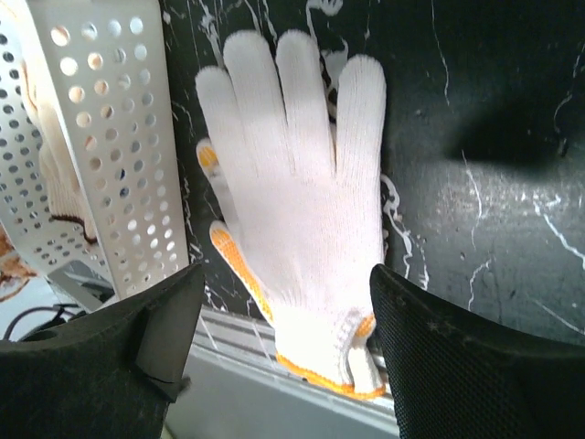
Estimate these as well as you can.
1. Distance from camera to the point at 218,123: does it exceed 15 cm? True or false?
true
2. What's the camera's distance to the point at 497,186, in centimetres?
Around 16.6 cm.
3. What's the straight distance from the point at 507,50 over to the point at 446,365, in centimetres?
About 12.8 cm, straight-line.
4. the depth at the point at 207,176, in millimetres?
Depth: 267 mm.
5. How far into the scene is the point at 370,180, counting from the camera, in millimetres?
The camera is 194 mm from the point at 370,180.
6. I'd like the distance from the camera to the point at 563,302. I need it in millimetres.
Estimated at 174 mm.
